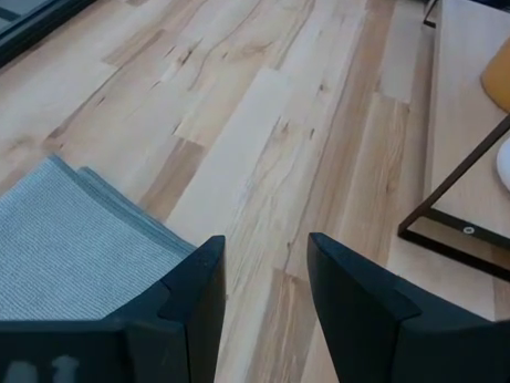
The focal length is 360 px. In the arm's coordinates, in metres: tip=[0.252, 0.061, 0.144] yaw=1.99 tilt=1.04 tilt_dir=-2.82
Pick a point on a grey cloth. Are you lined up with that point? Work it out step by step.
Grey cloth: pixel (19, 250)
Spot straight below the gripper: (211, 368)
Gap right in the image ≈ -0.131 m
Gap up in the image ≈ 0.060 m
Image right, in the arm's axes = (cos(yaw), sin(yaw)) = (cos(1.99), sin(1.99)) = (-0.407, 0.913)
Image up, in the arm's axes = (-sin(yaw), cos(yaw)) = (-0.913, -0.407)
Move = gap right × image right + gap up × image up = -0.131 × (-0.407, 0.913) + 0.060 × (-0.913, -0.407) = (-0.001, -0.144) m
Target = tip + move = (0.252, 0.061) + (-0.001, -0.144) = (0.251, -0.083) m
Length of the move = √((-0.001)² + (-0.144)²) = 0.144 m
Lined up (within 0.02 m)? 0.144 ≥ 0.02, so no
